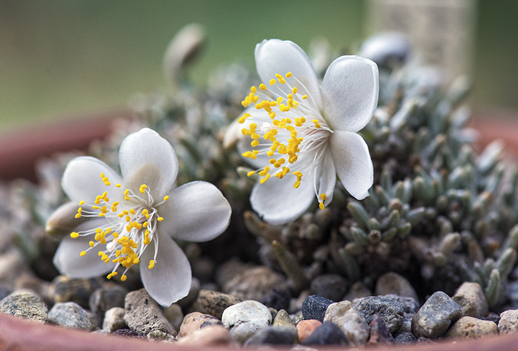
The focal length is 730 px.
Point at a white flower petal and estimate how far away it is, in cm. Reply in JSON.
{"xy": [349, 92], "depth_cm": 11.7}
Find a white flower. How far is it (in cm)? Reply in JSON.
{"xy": [305, 129], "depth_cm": 12.4}
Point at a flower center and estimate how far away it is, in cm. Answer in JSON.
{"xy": [286, 130], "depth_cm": 12.5}
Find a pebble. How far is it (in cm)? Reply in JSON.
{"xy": [254, 283], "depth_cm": 13.3}
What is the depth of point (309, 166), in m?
0.123
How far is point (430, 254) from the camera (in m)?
0.128
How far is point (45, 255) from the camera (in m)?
0.153
